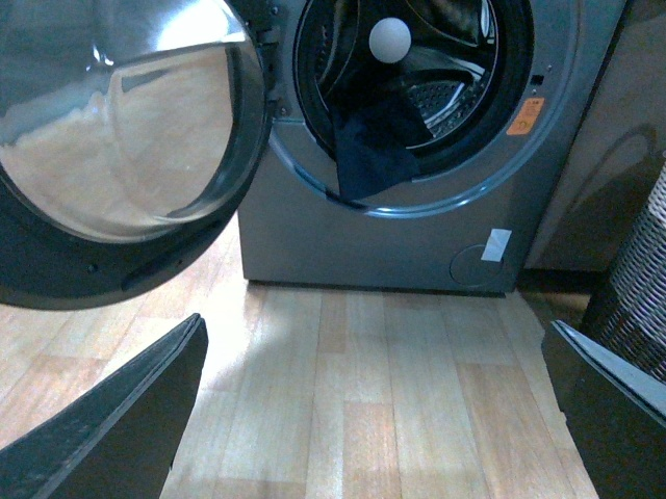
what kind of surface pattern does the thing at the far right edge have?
a woven, mesh-like pattern
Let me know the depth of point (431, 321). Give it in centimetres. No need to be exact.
around 89 centimetres
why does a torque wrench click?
It clicks to signal that the set tightening torque has been reached.
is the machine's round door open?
yes, it's swung open
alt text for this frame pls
A dark grey front-loading washer stands with its round door open and a dark cloth hanging out of the drum.
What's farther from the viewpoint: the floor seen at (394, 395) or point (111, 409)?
the floor seen at (394, 395)
